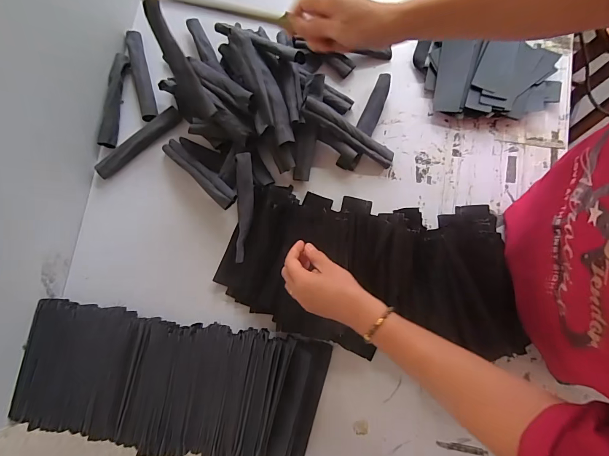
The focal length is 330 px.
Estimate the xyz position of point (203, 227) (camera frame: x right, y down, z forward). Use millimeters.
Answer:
(-193, 0, 634)

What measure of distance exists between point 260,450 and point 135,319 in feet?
0.959

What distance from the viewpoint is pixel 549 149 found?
1.983 feet

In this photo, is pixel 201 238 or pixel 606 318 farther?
pixel 201 238

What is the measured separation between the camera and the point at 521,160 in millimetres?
605

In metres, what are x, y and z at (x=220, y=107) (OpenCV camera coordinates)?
(-0.145, -0.208, 0.570)

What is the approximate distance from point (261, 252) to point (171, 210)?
0.678ft

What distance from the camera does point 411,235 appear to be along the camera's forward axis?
51.5 cm

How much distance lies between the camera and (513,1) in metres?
0.351

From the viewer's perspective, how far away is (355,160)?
59.4cm

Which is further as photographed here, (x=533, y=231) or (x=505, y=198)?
(x=505, y=198)

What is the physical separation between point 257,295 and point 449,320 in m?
0.306

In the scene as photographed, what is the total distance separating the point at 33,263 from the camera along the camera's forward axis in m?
0.580

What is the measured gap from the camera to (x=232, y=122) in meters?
0.569

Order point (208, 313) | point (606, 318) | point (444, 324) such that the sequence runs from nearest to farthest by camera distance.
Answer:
point (606, 318) < point (444, 324) < point (208, 313)

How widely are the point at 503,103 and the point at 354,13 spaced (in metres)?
0.367

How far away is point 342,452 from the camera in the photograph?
1.791ft

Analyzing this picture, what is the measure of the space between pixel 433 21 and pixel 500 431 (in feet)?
1.426

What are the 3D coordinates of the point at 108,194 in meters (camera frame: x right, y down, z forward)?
(-0.378, -0.065, 0.639)

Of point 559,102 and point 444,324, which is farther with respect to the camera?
point 559,102

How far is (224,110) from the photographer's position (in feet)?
1.875

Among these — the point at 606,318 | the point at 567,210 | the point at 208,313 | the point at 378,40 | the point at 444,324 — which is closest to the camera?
the point at 606,318

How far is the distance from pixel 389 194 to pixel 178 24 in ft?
1.765
